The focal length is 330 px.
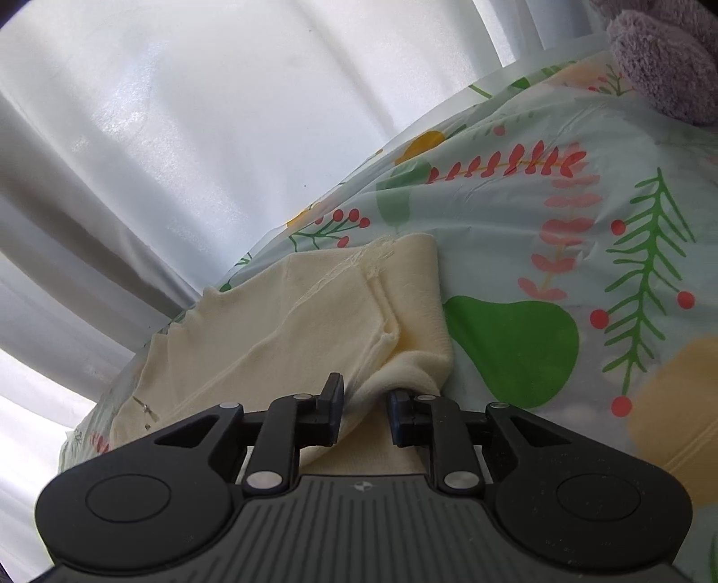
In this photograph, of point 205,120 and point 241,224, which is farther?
point 241,224

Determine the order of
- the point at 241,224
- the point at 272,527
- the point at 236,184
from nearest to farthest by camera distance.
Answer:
the point at 272,527 → the point at 236,184 → the point at 241,224

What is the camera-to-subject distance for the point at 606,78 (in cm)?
19.5

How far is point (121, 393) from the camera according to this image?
1.269 feet

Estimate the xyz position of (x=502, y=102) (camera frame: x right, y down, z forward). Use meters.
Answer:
(0.144, -0.205, 0.276)

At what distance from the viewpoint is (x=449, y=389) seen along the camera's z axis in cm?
16.2

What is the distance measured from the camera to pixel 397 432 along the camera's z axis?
9.4 centimetres

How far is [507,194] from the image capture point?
7.94 inches

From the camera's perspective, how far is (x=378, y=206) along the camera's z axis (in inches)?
10.68

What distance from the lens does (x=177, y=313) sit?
0.443 m

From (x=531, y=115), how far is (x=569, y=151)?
56 millimetres

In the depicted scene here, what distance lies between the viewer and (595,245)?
149 millimetres

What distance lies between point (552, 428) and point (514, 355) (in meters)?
0.086

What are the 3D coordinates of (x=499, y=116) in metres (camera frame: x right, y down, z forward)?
(0.122, -0.167, 0.247)

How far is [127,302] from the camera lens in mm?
396

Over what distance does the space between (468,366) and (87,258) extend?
0.463 metres

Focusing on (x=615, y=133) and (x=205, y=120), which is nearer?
(x=615, y=133)

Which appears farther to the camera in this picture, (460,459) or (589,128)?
(589,128)

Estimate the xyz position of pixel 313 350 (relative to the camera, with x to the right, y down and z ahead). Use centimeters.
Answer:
(-3.0, 2.9, 20.7)

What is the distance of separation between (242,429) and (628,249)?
0.191m

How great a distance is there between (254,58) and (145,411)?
40.5cm

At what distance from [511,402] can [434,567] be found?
121 millimetres

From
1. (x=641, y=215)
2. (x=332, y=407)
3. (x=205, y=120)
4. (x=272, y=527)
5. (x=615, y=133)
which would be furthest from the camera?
(x=205, y=120)
